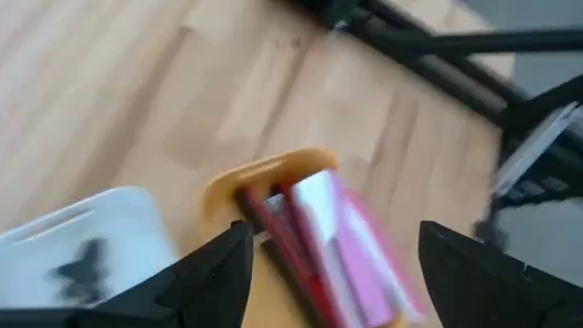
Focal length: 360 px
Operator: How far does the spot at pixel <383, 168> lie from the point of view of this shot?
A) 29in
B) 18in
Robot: B
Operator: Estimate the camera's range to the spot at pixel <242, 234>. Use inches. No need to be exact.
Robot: 4in.
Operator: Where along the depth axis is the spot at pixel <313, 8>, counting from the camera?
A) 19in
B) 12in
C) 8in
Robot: A
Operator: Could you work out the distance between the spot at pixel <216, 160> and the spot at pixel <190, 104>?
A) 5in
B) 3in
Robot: B
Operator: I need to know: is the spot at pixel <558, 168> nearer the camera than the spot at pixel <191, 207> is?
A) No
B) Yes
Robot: A
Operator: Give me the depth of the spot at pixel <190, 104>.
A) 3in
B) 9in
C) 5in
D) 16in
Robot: D
